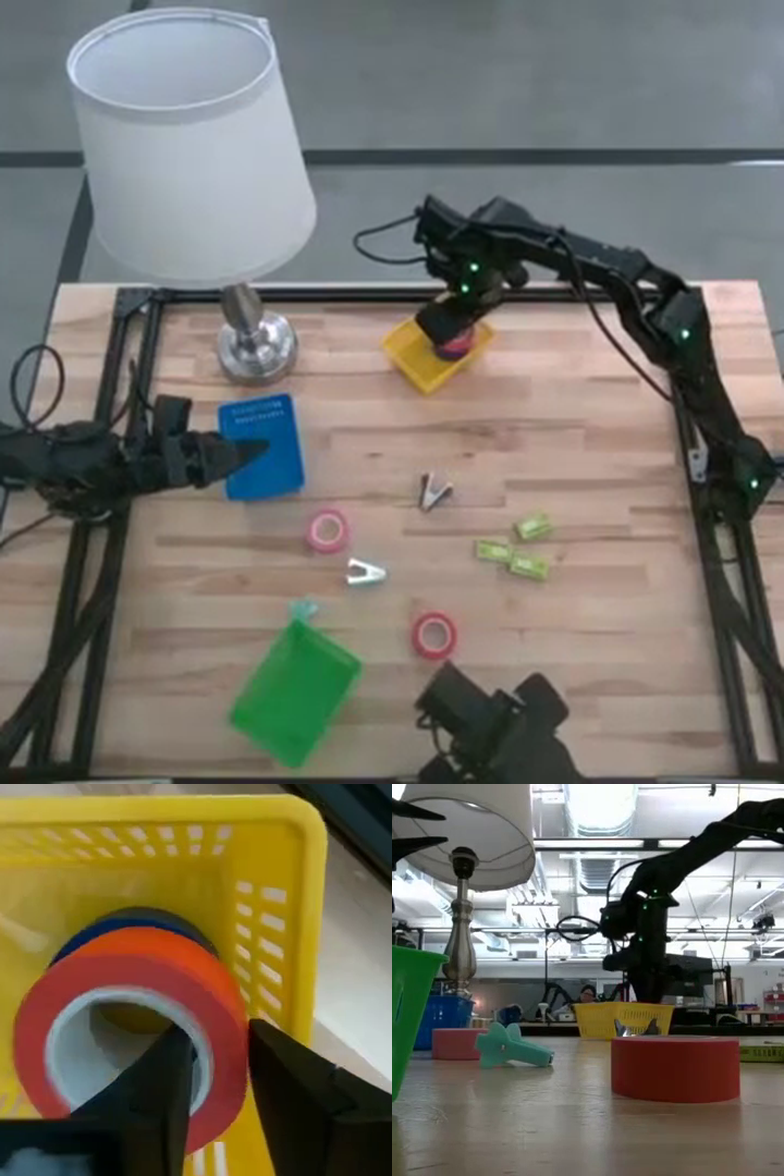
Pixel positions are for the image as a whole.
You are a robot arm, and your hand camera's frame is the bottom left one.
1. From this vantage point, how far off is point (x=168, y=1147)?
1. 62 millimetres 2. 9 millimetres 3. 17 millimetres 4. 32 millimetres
1.
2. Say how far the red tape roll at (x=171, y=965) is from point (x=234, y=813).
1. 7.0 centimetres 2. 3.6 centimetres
2.
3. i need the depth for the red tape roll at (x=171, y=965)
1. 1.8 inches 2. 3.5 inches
2.
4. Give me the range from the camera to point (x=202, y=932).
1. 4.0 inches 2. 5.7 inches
2.
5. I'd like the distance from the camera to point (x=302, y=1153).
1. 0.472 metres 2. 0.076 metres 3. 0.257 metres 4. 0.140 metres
2.
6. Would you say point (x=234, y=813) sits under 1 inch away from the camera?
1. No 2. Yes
1.
